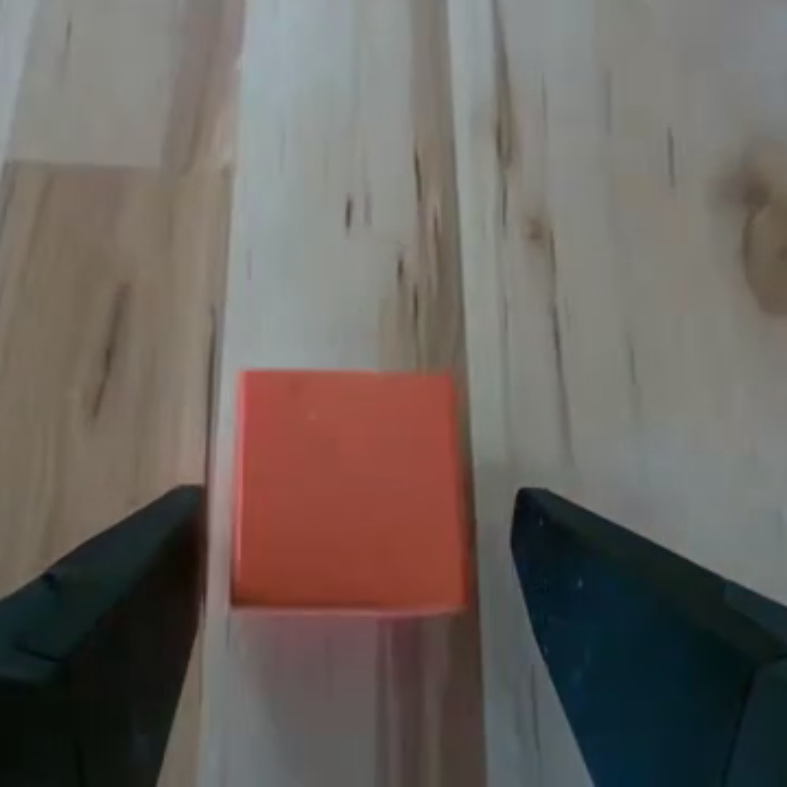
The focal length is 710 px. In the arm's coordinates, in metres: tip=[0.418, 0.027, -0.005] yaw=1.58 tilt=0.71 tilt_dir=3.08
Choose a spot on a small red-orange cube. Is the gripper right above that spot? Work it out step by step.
Small red-orange cube: pixel (346, 486)
Spot straight below the gripper: (374, 523)
Gap right in the picture ≈ -0.006 m
Gap up in the picture ≈ 0.001 m
Picture right, in the arm's axes = (cos(yaw), sin(yaw)) = (cos(1.58), sin(1.58)) = (-0.009, 1.000)
Picture up, in the arm's axes = (-sin(yaw), cos(yaw)) = (-1.000, -0.009)
Move = gap right × picture right + gap up × picture up = -0.006 × (-0.009, 1.000) + 0.001 × (-1.000, -0.009) = (-0.001, -0.006) m
New position = tip + move = (0.418, 0.027) + (-0.001, -0.006) = (0.417, 0.021) m
Distance to move = √((-0.001)² + (-0.006)²) = 0.006 m
Lined up (within 0.02 m)? 0.006 < 0.02, so yes
